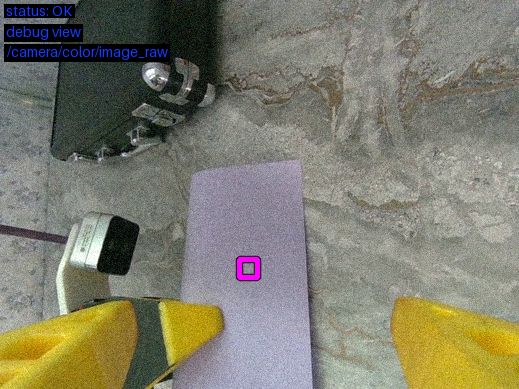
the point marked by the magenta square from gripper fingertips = 0.122 metres.
